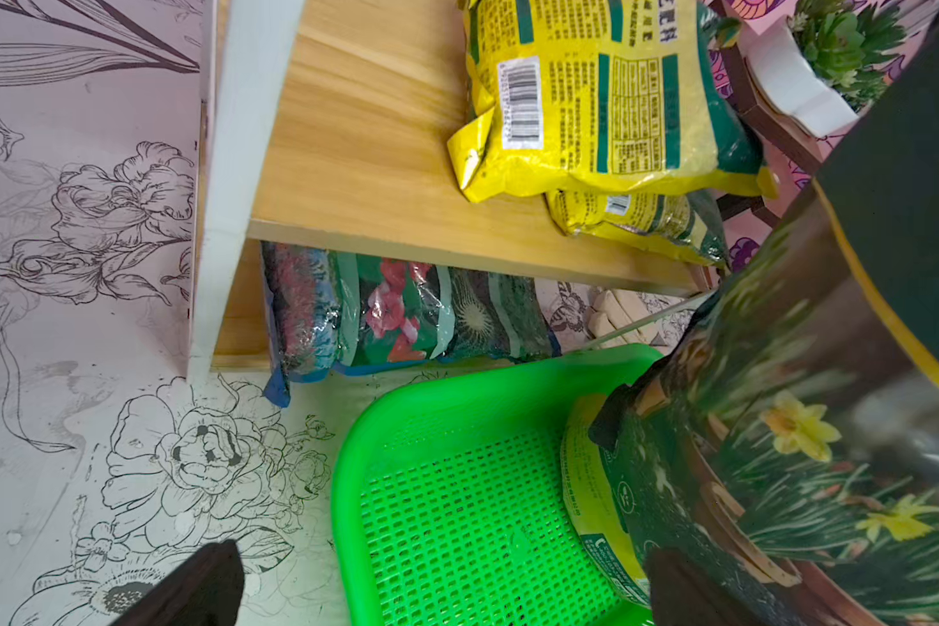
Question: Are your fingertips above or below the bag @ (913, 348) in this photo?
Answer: below

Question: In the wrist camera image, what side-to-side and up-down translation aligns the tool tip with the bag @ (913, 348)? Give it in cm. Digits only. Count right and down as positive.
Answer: [+16.6, -1.3]

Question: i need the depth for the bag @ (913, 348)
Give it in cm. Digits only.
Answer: 15.2

